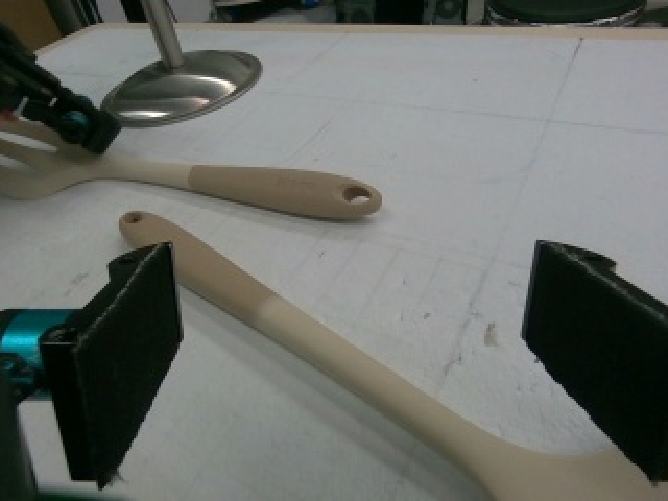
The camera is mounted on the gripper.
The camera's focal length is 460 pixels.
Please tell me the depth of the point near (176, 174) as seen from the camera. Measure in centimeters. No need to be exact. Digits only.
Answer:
28
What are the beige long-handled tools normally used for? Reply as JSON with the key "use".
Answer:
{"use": "cooking, such as stirring or serving food"}
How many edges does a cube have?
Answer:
A cube has 12 edges.
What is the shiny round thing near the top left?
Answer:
A round metal base with a pole
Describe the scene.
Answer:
Two beige kitchen utensils with brownish handles lie on a white work surface, with a round metal stand base behind them. Black gripper jaws frame the view on the left and right, and part of another dark mechanical device reaches in at the upper left, over one utensil.
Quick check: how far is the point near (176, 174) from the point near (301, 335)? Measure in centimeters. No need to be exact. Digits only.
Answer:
16
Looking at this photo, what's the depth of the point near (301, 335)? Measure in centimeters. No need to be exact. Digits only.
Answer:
17
